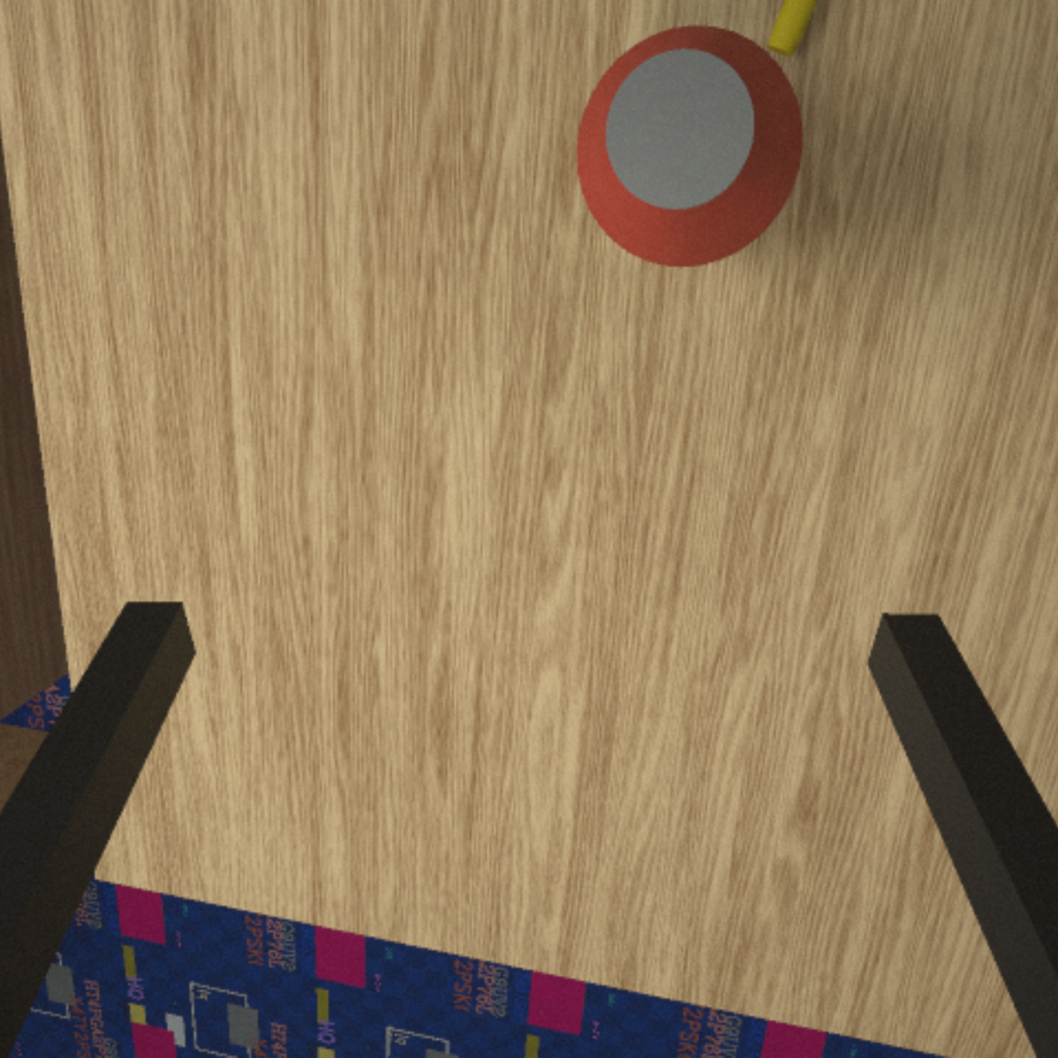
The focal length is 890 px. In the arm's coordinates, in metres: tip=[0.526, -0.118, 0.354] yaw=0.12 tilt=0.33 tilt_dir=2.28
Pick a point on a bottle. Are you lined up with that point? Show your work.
Bottle: pixel (688, 146)
Spot straight below the gripper: (647, 369)
Offset right in the picture ≈ 0.017 m
Offset up in the picture ≈ 0.075 m
Picture right, in the arm's axes = (cos(yaw), sin(yaw)) = (cos(0.12), sin(0.12)) = (0.993, 0.120)
Picture up, in the arm's axes = (-sin(yaw), cos(yaw)) = (-0.120, 0.993)
Move = offset right · picture right + offset up · picture up = 0.017 · (0.993, 0.120) + 0.075 · (-0.120, 0.993) = (0.008, 0.077) m
Target = tip + move = (0.526, -0.118) + (0.008, 0.077) = (0.534, -0.041) m
Distance to move = √(0.008² + 0.077²) = 0.077 m
Lined up (within 0.02 m)? 0.077 ≥ 0.02, so no
